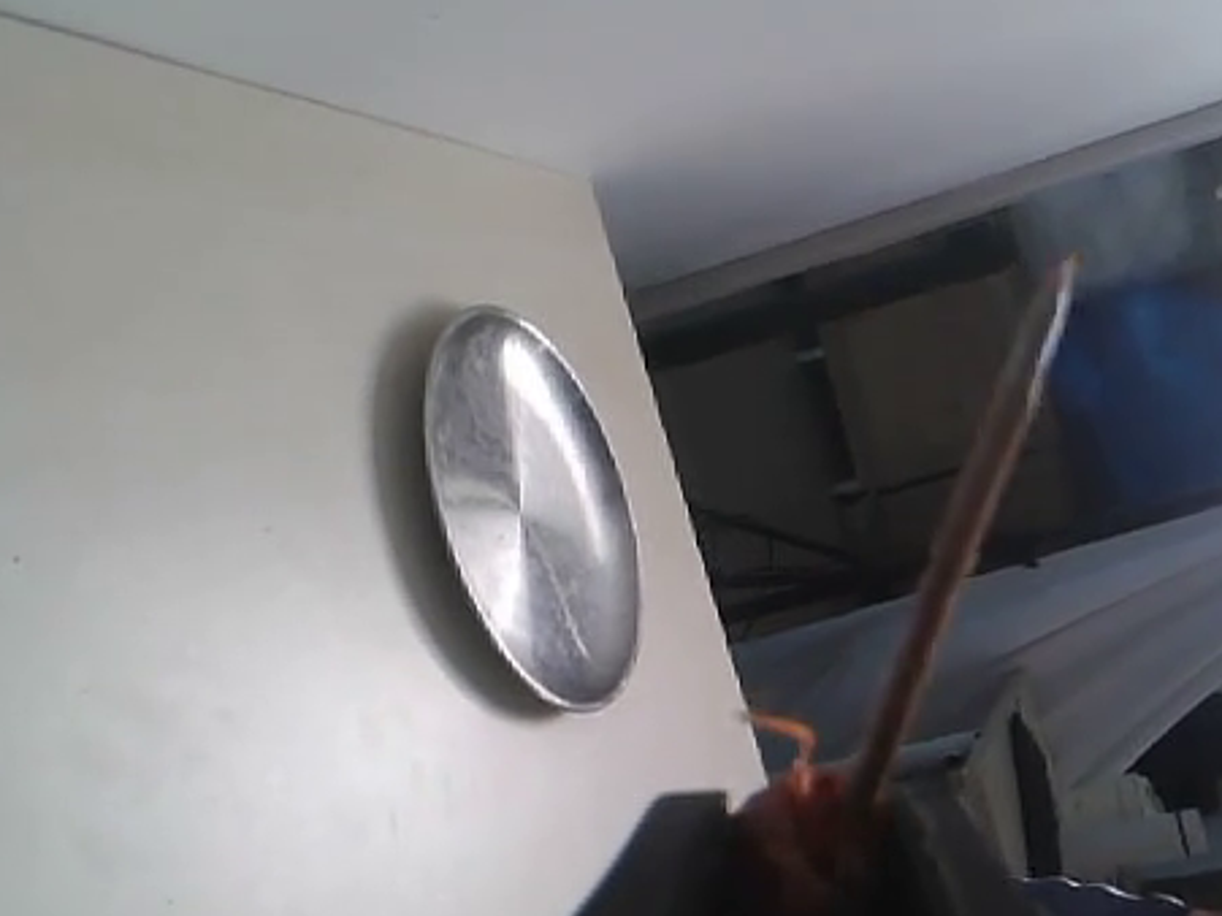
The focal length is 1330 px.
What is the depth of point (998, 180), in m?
1.408
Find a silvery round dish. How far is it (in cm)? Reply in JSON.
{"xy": [521, 462], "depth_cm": 67.0}
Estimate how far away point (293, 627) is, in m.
0.475
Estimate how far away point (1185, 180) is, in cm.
347.6
